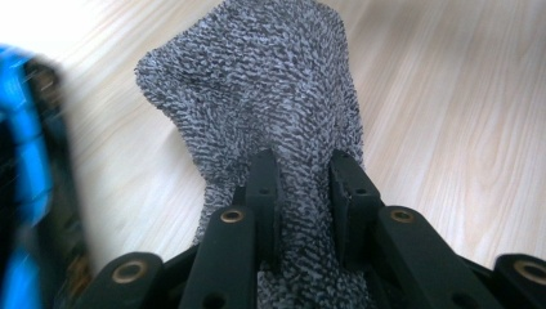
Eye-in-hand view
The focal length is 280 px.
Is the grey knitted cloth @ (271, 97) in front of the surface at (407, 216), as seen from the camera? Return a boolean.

false

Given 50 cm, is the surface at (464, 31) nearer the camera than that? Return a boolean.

true

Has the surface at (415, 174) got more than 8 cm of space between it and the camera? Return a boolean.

true

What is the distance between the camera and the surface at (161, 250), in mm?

about 130 mm

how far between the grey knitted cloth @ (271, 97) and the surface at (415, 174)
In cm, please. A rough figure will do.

about 12 cm

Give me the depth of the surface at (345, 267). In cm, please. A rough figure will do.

about 8 cm

